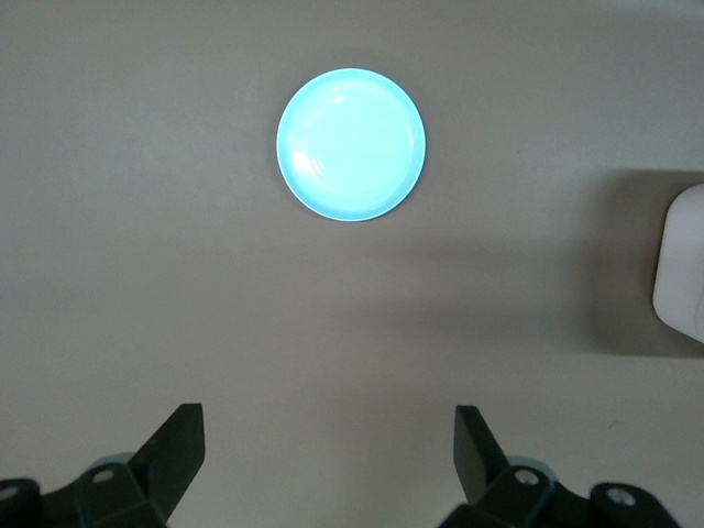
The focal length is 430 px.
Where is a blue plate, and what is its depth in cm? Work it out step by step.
Pixel: (350, 140)
Edge pixels: (350, 69), (350, 220)
Size in the image = 220 − 69 = 151 px
True size ≈ 18.4 cm
Distance from the camera = focal length × true size ÷ size in the image = 430 × 18.4 ÷ 151 = 52.4 cm
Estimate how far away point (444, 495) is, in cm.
63.4
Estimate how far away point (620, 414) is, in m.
0.62
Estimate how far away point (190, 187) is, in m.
0.55
